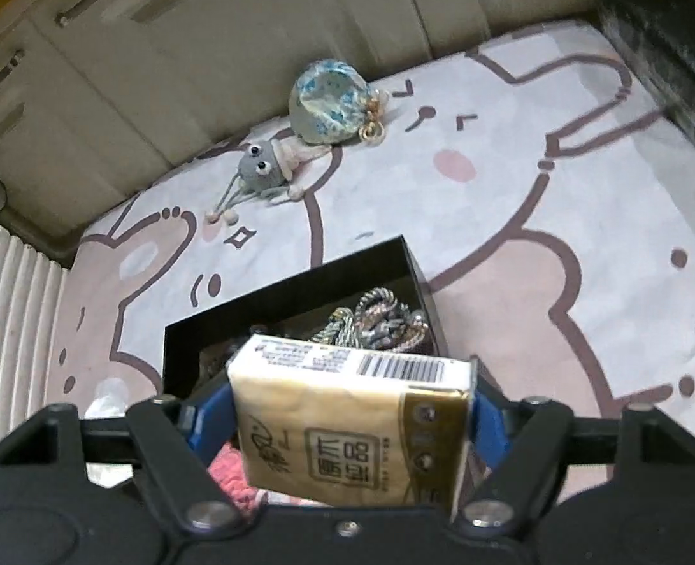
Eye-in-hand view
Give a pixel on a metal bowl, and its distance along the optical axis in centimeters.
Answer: I don't see any metal bowl in this image.
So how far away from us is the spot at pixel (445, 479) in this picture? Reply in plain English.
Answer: Looking through the camera, the spot at pixel (445, 479) is about 11.9 cm away.
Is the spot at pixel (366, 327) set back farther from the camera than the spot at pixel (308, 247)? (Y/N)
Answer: N
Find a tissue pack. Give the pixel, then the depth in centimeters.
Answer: (350, 425), 11.9 cm
